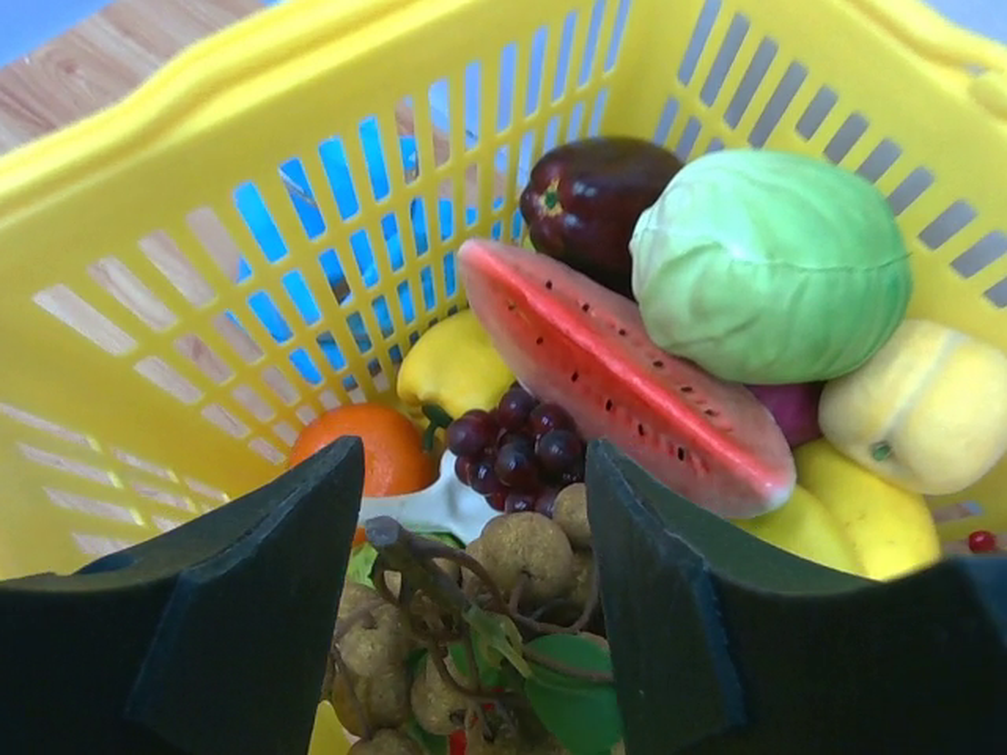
<question>Looking at this photo, what's the depth of the watermelon slice? (Unit: m) A rough figure will do. Return JSON.</question>
<answer>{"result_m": 0.23}</answer>
<question>Looking at this photo, what's the depth of the basket? (Unit: m) A rough figure will do. Return JSON.</question>
<answer>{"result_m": 0.21}</answer>
<question>width of the watermelon slice? (Unit: m) A rough figure will do. Return JSON.</question>
<answer>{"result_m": 0.05}</answer>
